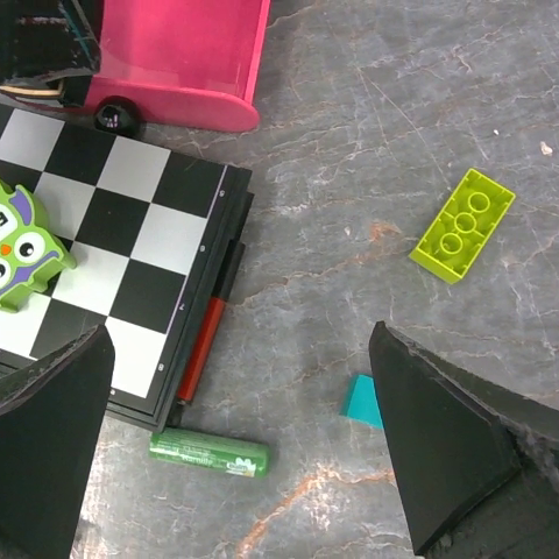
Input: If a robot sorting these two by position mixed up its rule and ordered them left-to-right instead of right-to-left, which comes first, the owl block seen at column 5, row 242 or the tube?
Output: the owl block
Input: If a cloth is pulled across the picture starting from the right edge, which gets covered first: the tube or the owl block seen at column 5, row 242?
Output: the tube
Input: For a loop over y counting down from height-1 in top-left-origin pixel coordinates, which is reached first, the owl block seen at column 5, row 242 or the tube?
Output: the tube
